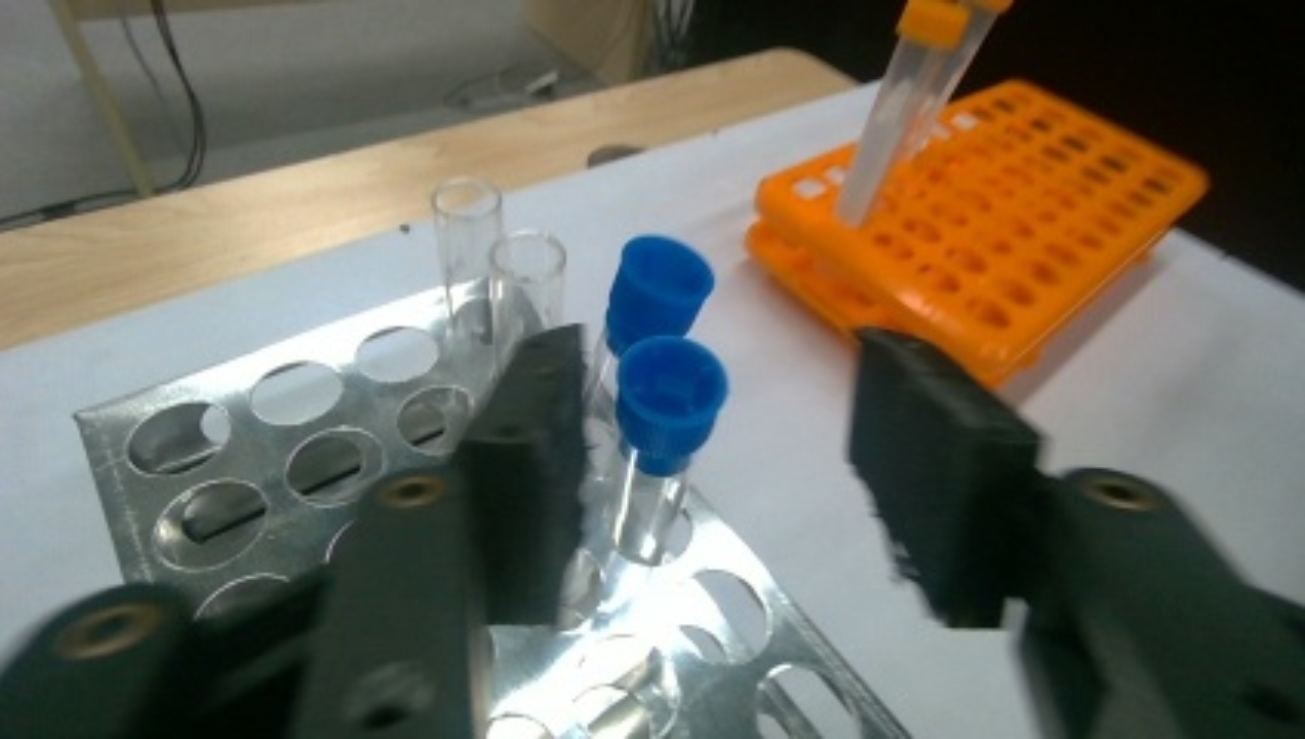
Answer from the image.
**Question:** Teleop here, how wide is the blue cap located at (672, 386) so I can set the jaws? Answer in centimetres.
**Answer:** 1.3cm

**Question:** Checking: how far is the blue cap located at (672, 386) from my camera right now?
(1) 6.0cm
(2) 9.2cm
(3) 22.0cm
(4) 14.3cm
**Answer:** 2

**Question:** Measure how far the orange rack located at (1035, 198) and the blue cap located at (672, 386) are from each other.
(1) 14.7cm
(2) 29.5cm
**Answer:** 2

